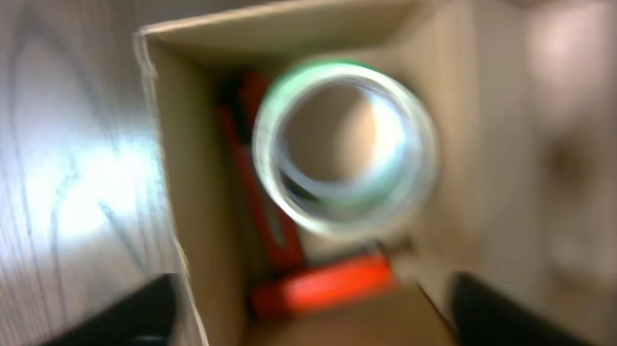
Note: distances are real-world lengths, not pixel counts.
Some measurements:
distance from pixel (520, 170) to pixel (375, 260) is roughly 0.14 m
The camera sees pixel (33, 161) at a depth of 0.26 m.
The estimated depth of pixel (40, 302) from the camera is 0.27 m.
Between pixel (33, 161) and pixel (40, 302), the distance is 0.12 m.
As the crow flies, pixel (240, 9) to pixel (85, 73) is 0.13 m.
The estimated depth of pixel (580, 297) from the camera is 0.27 m.
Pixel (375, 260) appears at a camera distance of 0.23 m.
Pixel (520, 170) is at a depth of 0.26 m.
